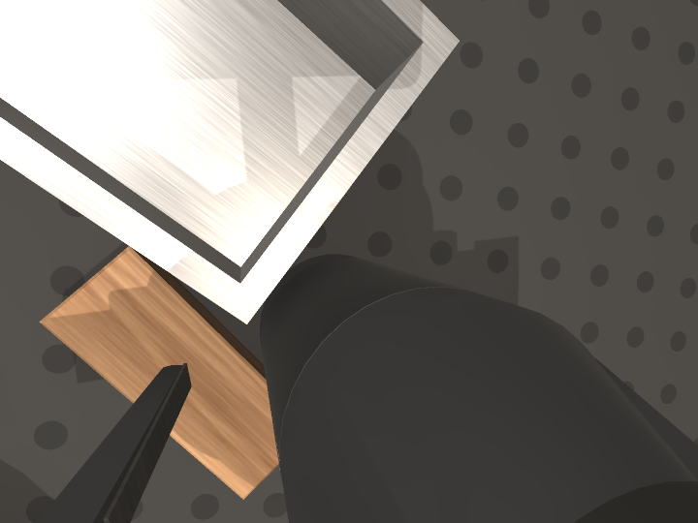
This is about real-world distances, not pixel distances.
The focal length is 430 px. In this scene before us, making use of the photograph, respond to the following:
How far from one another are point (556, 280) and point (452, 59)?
8.7cm

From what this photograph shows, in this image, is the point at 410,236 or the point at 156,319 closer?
the point at 156,319

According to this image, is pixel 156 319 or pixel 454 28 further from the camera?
pixel 454 28

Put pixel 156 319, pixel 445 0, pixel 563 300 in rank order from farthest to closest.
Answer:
pixel 563 300 > pixel 445 0 > pixel 156 319

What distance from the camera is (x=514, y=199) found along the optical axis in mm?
150

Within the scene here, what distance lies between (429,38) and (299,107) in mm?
45

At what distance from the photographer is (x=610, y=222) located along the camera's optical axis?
0.529 ft

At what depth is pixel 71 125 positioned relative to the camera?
0.11m

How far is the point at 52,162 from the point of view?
0.08 m

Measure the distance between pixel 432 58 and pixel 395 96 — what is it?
0.042ft

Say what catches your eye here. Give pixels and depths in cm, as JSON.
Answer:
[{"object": "block", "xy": [167, 329], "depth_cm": 11.2}, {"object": "tray", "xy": [209, 120], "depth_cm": 12.1}, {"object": "bottle", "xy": [450, 409], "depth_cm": 4.0}]

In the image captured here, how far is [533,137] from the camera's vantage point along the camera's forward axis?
0.15 meters

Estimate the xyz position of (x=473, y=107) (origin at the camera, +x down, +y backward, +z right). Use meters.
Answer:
(-0.052, -0.144, 0.042)

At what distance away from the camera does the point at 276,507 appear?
0.456 feet

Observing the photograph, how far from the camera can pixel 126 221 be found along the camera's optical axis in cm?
8.5

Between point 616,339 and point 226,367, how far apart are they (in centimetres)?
14.7

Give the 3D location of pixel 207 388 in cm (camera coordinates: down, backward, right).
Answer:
(3.5, -11.6, -3.9)

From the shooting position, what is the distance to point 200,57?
0.12 meters
